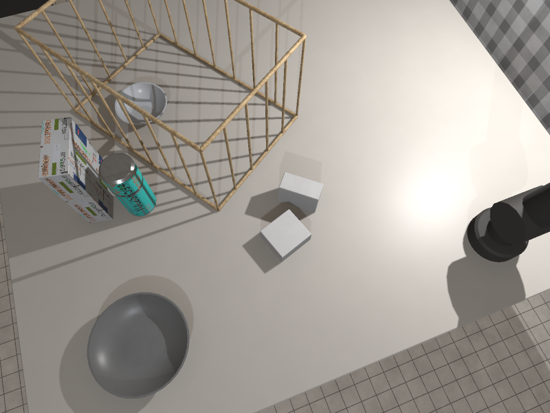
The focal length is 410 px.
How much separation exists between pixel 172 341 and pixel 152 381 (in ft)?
0.201

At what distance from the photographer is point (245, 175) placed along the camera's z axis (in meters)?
0.744

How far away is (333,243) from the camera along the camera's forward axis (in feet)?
2.309

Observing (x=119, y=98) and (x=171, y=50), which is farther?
(x=171, y=50)

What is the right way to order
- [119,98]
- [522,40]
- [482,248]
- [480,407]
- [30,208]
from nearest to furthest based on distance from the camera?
[119,98] < [482,248] < [30,208] < [522,40] < [480,407]

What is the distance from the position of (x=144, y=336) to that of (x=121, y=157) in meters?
0.276

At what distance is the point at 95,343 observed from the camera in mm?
615

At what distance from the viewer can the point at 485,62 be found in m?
0.863

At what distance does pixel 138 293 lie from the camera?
25.08 inches

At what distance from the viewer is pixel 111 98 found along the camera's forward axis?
816 mm

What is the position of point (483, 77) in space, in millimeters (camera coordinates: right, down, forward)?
(432, -267, 848)

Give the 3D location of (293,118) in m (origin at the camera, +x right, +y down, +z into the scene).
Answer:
(0.035, -0.171, 0.795)

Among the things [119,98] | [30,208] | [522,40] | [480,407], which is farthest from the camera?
[480,407]

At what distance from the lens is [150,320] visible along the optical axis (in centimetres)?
64.6

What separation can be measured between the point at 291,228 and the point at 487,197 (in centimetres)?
36.4

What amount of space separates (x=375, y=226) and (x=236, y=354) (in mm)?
315

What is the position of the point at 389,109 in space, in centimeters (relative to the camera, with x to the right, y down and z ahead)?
(22.7, -19.3, 81.4)

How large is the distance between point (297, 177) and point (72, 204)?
14.15 inches

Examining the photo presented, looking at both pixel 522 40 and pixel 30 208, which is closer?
pixel 30 208

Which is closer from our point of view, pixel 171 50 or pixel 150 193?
pixel 150 193

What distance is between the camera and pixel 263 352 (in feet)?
2.077

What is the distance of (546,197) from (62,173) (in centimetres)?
64.6

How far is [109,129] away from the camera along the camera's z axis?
2.474 feet
